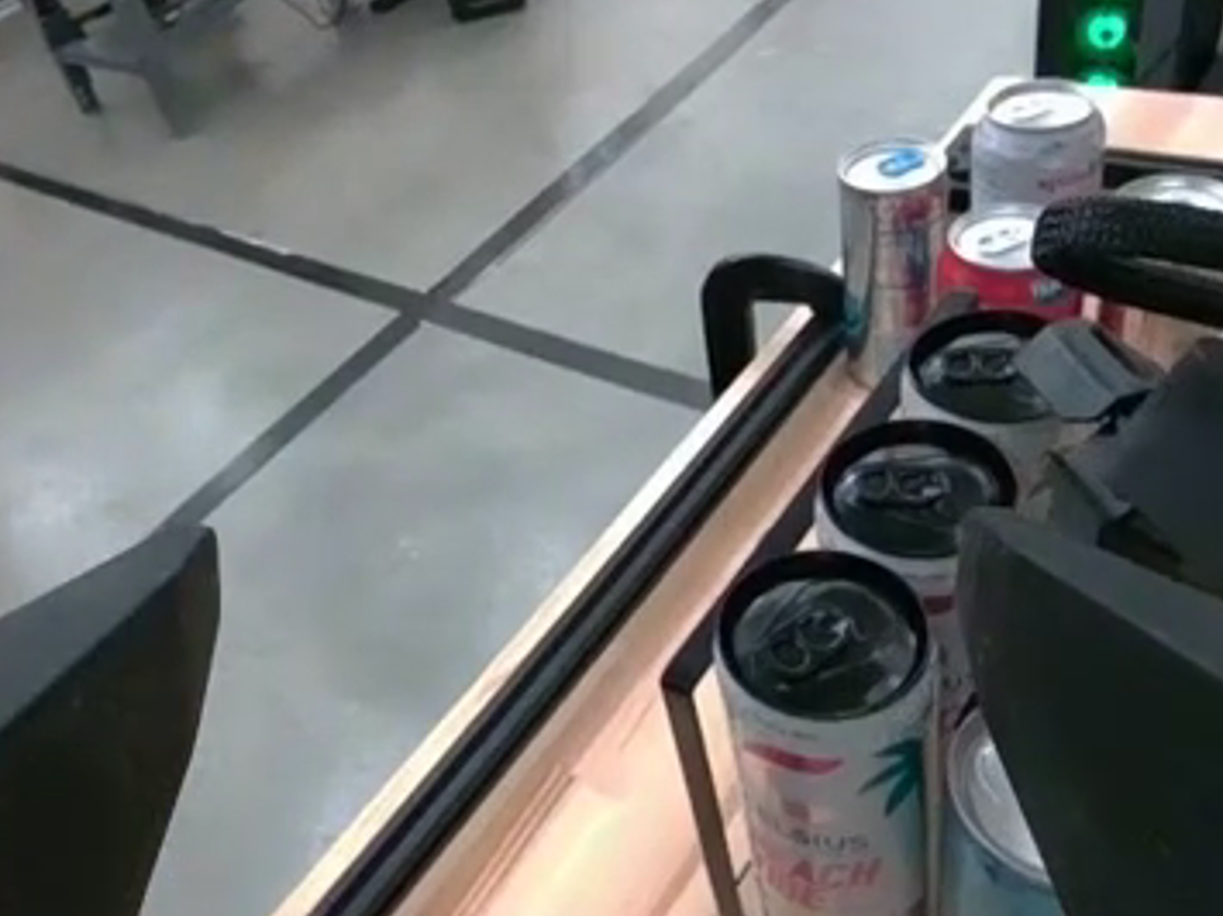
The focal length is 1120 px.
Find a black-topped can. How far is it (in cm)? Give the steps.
Position in the image: (962, 387)
Edges: (921, 336), (1056, 419)
Size in the image = sqrt((1056 - 921)^2 + (419 - 336)^2) = 158 px
True size ≈ 5.1 cm
Distance = focal length * true size / size in the image = 1120 * 5.1 / 158 = 36.2 cm
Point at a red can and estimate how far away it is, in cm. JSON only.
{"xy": [987, 266], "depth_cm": 50.4}
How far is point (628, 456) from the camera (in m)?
1.881
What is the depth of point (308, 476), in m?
2.046
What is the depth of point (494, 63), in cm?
329.8
